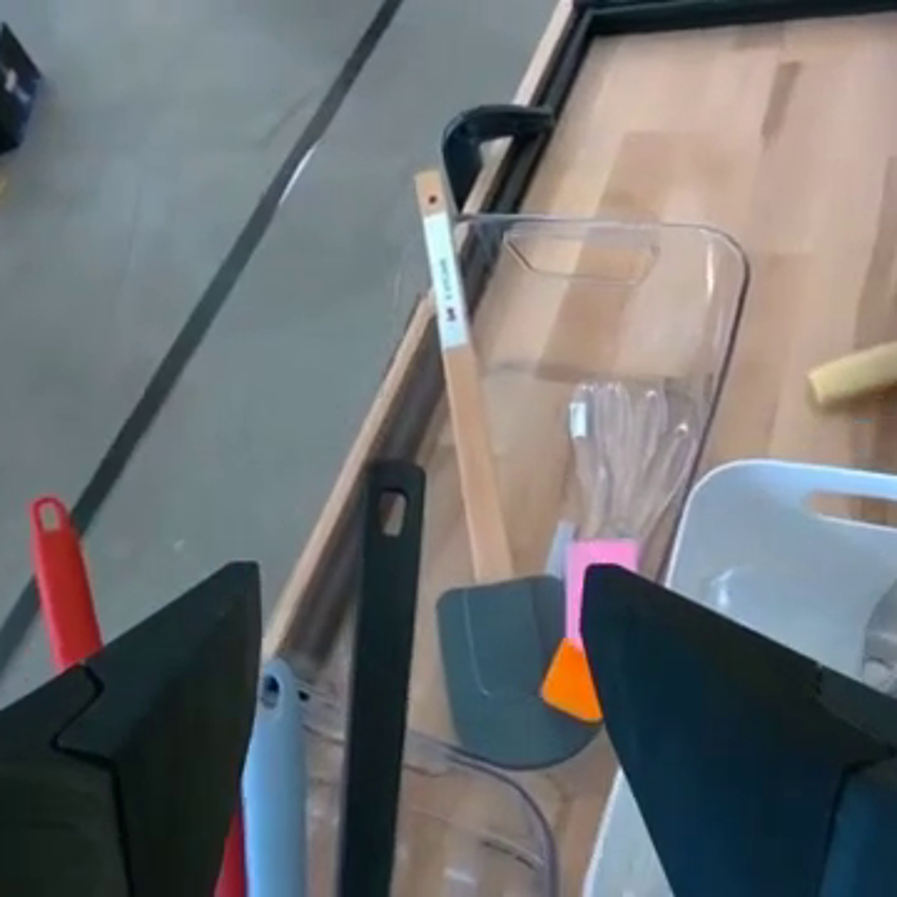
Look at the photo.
in the frame, does the red handle located at column 66, row 586 sit left or right of the black handle located at column 382, row 673?
Answer:
left
Along the horizontal axis, is the gripper to the left of the grey spatula located at column 507, row 661? Answer yes or no.
Answer:
yes
If the gripper were moved 10 centimetres forward, would its fingertips pass beyond the red handle located at column 66, row 586? Answer yes or no.
Answer:
no
Does a 6.1 centimetres forward stroke of the gripper carry the fingertips past the black handle located at column 382, row 673? Answer yes or no.
Answer:
no
